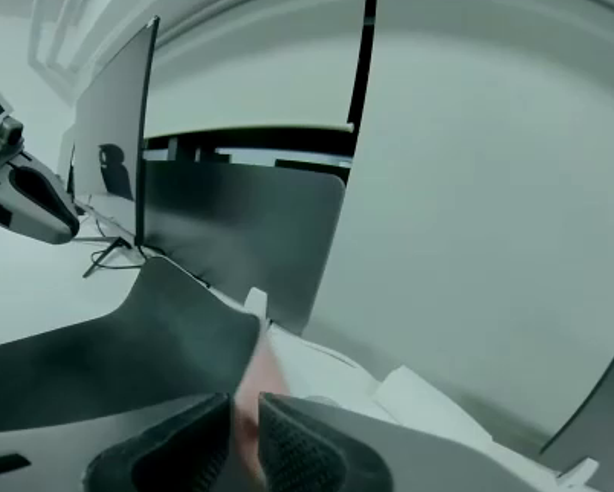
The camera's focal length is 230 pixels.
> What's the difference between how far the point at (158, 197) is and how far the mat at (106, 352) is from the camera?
Looks like 29cm.
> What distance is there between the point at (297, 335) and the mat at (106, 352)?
29cm
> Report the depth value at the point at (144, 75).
It's roughly 24cm from the lens.
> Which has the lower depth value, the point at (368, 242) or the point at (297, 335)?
The point at (297, 335).
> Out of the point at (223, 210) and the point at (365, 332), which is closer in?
That's the point at (223, 210).
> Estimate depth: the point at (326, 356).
It's roughly 33cm from the lens.
